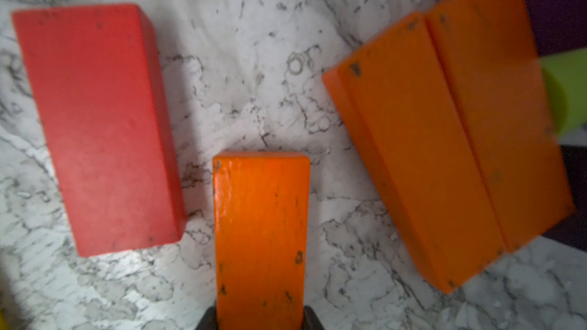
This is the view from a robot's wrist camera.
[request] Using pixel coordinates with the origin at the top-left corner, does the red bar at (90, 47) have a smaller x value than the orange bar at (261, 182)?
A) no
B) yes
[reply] B
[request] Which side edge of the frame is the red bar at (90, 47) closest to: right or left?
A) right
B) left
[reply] B
